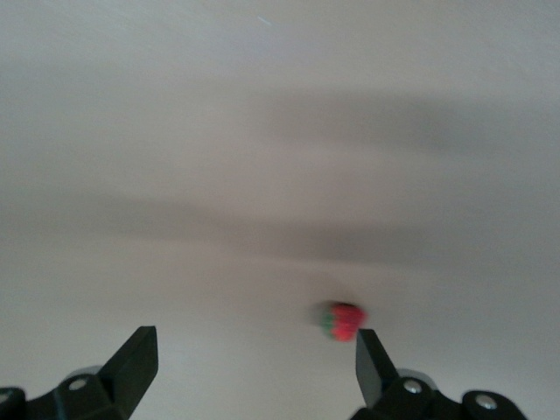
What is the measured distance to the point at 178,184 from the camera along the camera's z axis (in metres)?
0.272

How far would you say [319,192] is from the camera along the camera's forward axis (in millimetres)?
269

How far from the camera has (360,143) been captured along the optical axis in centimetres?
25.2

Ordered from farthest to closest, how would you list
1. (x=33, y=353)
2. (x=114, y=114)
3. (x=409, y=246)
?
(x=33, y=353) → (x=409, y=246) → (x=114, y=114)

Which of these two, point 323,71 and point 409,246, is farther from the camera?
point 409,246

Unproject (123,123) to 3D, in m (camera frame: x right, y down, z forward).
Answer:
(-0.119, -0.066, 0.253)

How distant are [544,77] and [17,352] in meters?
0.535

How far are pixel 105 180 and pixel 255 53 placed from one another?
156 millimetres

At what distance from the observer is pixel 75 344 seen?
1.148 ft

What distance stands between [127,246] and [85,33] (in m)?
0.167

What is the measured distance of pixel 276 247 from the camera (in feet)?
0.958

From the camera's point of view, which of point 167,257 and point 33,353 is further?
point 33,353

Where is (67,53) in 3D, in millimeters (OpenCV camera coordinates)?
(-150, -110, 235)

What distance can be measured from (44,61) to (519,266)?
0.407m

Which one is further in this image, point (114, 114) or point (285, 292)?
point (285, 292)

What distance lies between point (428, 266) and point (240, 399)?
0.250m

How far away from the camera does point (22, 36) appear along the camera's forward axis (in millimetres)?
232

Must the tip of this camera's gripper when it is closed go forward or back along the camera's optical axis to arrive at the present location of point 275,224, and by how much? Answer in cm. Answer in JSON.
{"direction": "forward", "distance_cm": 11.9}

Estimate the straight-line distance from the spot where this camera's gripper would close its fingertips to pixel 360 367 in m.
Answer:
0.049

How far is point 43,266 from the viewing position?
311 millimetres

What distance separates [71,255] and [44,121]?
0.395 ft

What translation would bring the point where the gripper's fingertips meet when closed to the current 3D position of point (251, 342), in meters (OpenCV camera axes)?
(-0.020, 0.072, 0.174)

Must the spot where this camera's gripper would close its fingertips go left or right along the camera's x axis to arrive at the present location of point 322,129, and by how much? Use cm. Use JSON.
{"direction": "right", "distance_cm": 4.0}

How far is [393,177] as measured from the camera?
0.858 feet

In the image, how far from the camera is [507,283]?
297 millimetres

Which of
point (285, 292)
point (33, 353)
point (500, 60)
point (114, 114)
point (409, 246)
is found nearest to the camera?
point (500, 60)

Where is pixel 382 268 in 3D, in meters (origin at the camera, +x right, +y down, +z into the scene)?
(0.088, 0.050, 0.296)
